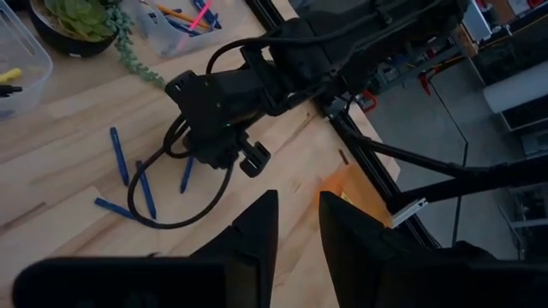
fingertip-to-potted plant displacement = left 263 millimeters / up 96 millimeters / forward 276 millimeters
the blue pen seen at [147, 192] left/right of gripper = left
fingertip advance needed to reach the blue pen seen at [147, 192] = 260 millimeters
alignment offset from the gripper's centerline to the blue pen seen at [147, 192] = left 196 millimeters / down 130 millimeters
